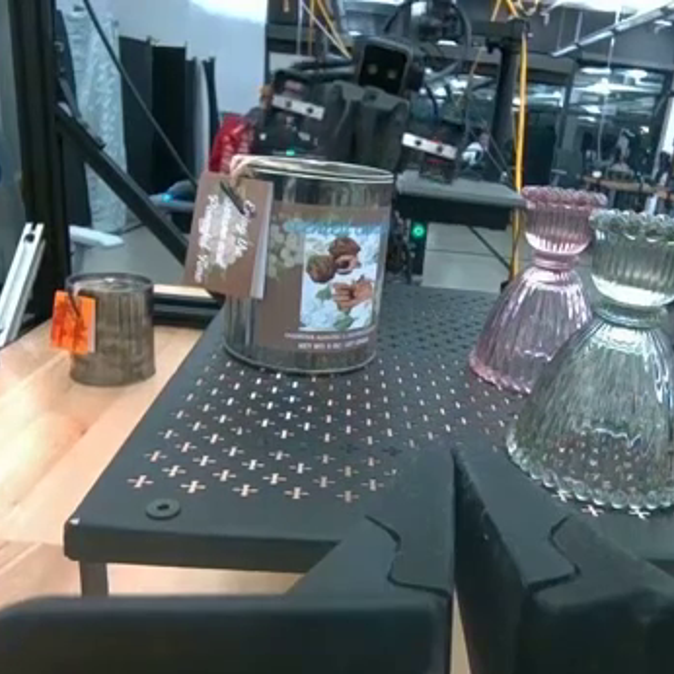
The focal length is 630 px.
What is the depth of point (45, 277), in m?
0.720
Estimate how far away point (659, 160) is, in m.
4.487
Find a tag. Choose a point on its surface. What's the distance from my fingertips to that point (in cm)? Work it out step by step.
Where the fingertips would meet: pixel (451, 463), depth ≈ 10.9 cm
Tag: pixel (73, 332), depth ≈ 55.4 cm
Forward = object depth - fingertip depth = 55.4 - 10.9 = 44.5 cm
Right of the fingertips ≈ -28.9 cm
Down from the fingertips ≈ -3.9 cm
Distance = √(forward² + right² + down²) = √(44.5² + (-28.9)² + (-3.9)²) = 53.2 cm
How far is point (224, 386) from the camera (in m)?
0.269
